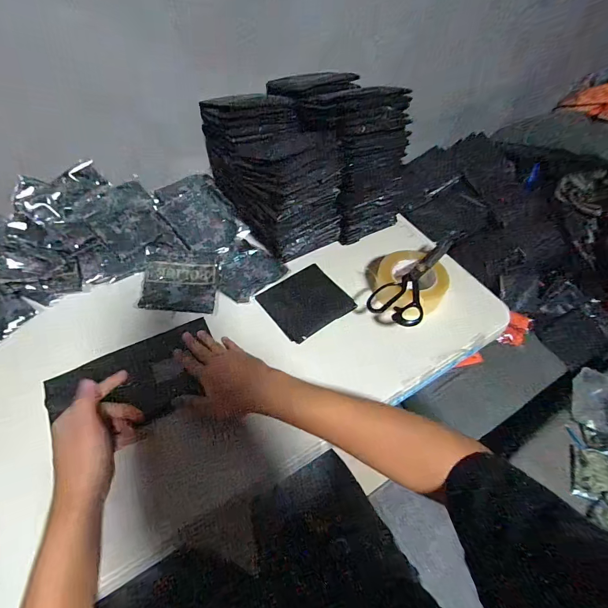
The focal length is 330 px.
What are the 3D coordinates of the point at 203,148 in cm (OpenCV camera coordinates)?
(-20.5, -31.7, 68.3)

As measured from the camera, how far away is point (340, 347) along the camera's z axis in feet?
1.955

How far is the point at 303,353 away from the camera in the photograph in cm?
59.8

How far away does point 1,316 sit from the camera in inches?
21.13

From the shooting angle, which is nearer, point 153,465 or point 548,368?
point 153,465

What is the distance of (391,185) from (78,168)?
1.876 feet

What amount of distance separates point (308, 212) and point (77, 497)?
49.9 cm

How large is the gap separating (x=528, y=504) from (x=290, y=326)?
0.385 m

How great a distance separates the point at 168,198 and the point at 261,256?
0.740 ft

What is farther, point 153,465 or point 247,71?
point 247,71

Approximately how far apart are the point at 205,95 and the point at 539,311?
1149 mm

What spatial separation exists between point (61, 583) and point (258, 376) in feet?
0.885

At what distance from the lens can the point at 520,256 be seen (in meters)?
0.967

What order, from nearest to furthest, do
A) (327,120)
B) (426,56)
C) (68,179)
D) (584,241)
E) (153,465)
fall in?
(153,465)
(327,120)
(68,179)
(426,56)
(584,241)

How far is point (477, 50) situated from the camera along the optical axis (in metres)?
0.579

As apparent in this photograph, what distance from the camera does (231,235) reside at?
66.6 cm

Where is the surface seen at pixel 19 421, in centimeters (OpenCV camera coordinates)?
(-40.0, 16.5, 47.1)

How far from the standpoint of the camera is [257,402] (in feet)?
1.472

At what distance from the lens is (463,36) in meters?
0.595

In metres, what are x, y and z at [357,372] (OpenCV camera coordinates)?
(0.092, 0.119, 0.582)

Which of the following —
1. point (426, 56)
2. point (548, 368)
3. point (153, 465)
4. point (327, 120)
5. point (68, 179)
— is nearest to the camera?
point (153, 465)

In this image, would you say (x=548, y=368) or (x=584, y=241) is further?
(x=584, y=241)

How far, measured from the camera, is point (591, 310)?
1.034m
